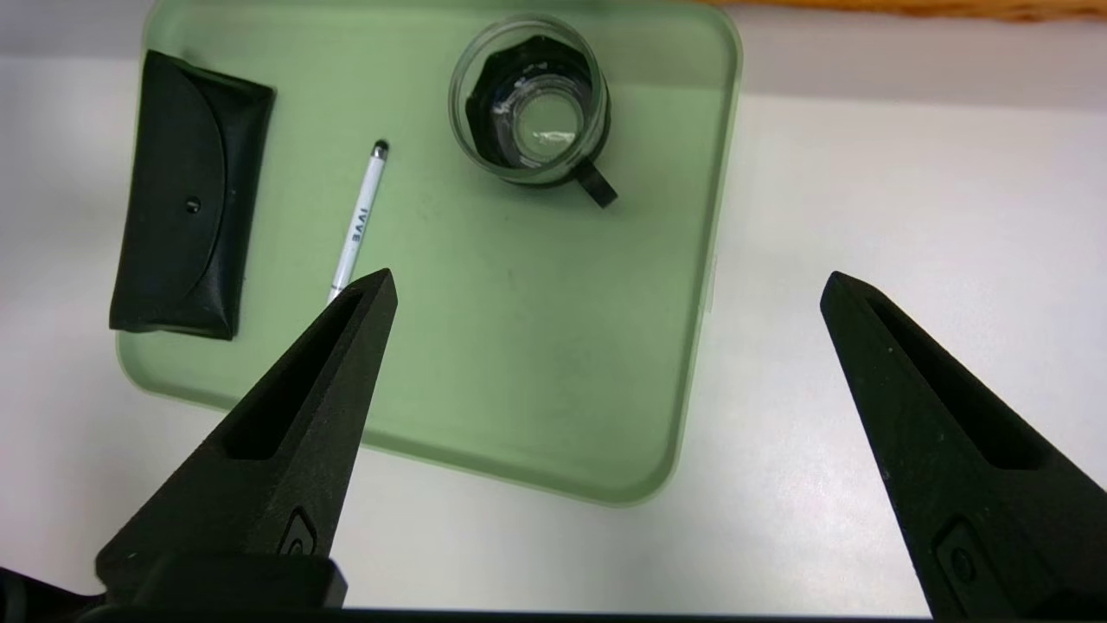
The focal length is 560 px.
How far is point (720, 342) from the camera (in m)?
0.298
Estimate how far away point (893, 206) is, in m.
0.277
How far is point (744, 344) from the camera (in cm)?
29.5
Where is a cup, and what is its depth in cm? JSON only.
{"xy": [528, 87], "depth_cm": 29.9}
